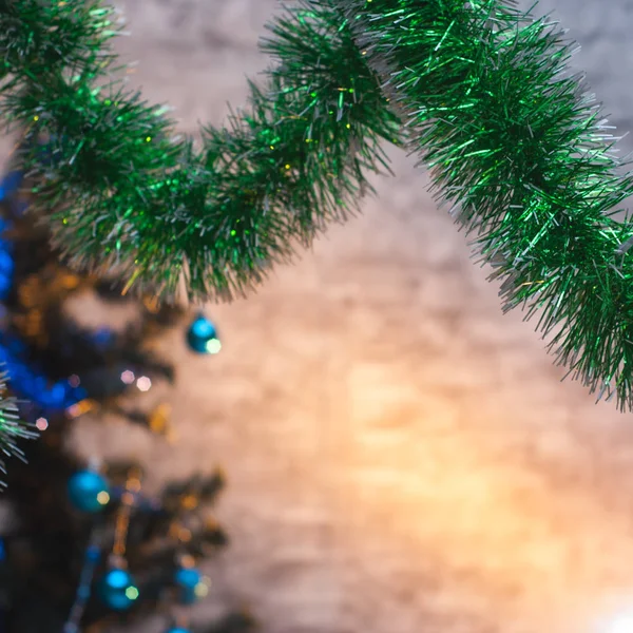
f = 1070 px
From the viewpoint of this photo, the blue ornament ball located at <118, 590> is 1.42m away.
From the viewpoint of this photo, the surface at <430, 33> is 0.73m away.
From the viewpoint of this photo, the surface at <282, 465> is 1.65m away.
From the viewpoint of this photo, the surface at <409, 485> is 1.64m away.
